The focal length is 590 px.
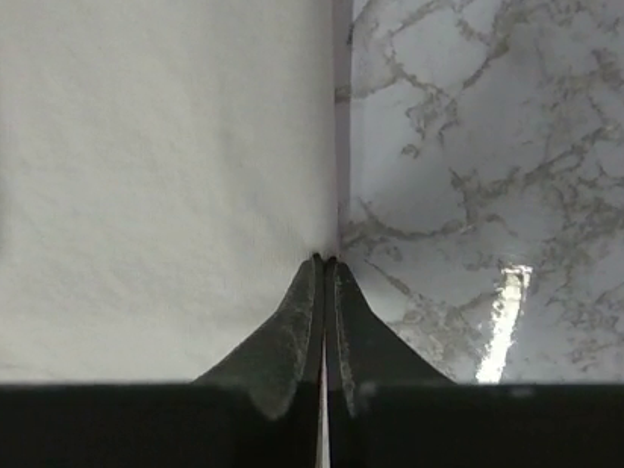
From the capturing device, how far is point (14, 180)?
0.155 metres

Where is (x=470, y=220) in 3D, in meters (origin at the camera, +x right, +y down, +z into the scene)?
(0.035, -0.003, 0.130)

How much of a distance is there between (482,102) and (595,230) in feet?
0.123

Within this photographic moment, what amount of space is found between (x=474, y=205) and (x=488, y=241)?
0.033 feet

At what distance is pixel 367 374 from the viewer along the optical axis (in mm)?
81

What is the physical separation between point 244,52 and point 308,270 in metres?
0.050

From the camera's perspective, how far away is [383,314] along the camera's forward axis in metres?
0.156

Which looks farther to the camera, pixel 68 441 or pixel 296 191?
pixel 296 191

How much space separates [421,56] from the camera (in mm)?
111

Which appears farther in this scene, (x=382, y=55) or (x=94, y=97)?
(x=94, y=97)

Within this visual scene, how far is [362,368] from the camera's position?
0.083 meters

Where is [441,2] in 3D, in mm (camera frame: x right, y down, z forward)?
(23, -42, 103)

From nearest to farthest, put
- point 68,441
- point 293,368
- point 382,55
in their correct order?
point 68,441, point 293,368, point 382,55

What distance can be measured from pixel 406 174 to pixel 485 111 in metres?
0.023

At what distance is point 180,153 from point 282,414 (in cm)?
10.3

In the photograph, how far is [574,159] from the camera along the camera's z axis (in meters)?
0.114

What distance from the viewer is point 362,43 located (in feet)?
0.370

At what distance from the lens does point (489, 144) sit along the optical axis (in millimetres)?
117

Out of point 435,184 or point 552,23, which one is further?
point 435,184

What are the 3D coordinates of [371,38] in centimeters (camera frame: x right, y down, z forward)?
(1.2, -3.8, 11.2)

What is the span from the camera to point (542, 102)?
0.357ft

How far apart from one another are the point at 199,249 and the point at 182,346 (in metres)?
0.039

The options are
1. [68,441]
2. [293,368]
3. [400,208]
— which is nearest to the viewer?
[68,441]
